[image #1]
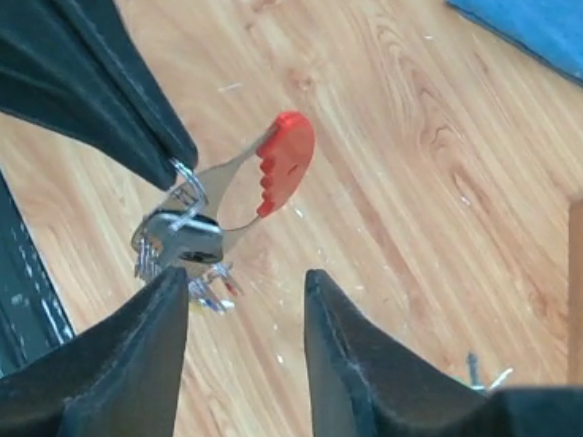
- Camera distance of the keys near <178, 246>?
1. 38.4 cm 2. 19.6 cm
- 2
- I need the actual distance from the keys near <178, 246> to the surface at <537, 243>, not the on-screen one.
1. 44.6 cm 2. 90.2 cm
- 1
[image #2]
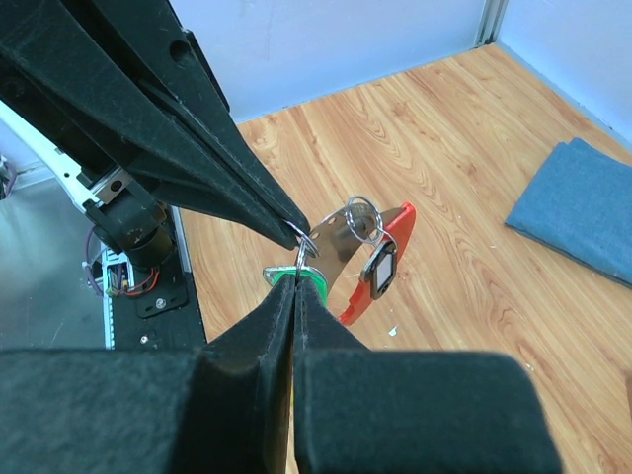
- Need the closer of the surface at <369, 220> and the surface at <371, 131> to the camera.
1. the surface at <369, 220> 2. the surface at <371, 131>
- 1
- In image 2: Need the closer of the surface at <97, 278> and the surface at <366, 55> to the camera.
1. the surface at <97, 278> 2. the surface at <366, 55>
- 1
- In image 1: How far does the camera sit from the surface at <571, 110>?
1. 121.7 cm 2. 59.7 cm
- 2
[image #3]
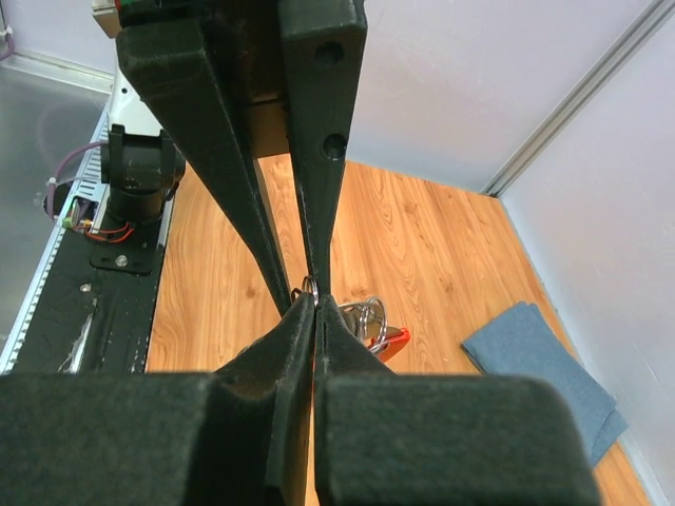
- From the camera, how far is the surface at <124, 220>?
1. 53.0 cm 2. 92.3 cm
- 1
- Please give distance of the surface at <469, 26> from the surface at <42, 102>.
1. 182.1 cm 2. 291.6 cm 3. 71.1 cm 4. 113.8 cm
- 3
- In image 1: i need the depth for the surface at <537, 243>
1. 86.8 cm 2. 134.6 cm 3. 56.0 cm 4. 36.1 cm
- 3
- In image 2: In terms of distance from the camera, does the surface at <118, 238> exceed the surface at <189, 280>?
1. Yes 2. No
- 2
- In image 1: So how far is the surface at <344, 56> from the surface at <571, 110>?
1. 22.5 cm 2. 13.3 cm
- 1
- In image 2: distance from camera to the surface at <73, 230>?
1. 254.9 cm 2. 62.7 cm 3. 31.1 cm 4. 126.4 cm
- 2
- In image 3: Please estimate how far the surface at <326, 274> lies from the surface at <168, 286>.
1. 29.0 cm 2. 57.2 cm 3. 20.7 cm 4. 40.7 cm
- 4
